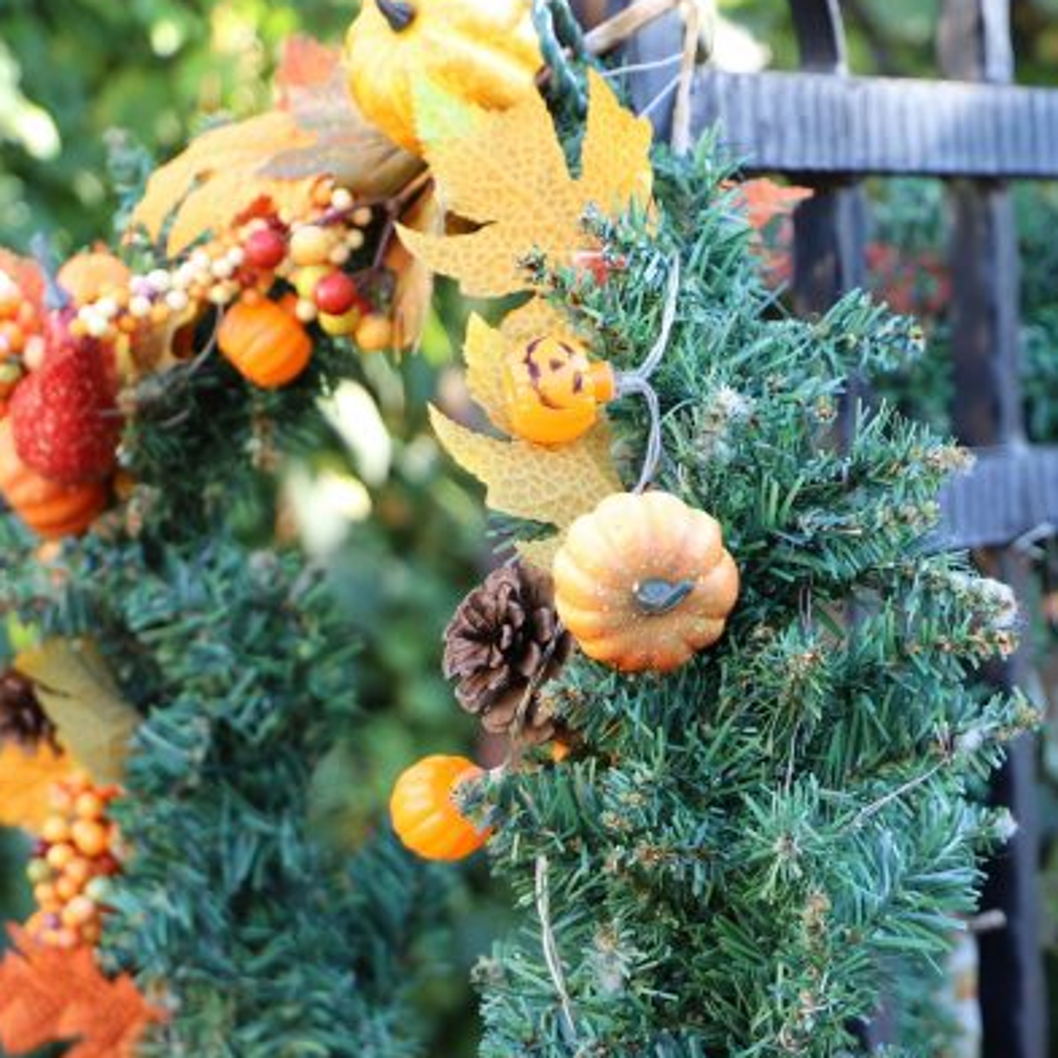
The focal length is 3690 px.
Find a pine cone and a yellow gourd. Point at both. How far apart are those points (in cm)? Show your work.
Pine cone: pixel (507, 650), depth ≈ 121.4 cm
Yellow gourd: pixel (440, 39), depth ≈ 121.9 cm
Gap in the image plane ≈ 20.4 cm
Depth gap = 121.9 − 121.4 = 0.5 cm
Total distance = √(gap in the image plane² + depth gap²) = √(20.4² + 0.5²) = 20.4 cm
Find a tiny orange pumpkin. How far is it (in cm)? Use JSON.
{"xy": [644, 580], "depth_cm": 114.6}
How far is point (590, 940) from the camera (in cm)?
119.5
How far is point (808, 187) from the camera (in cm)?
138.0
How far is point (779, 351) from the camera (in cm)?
120.7
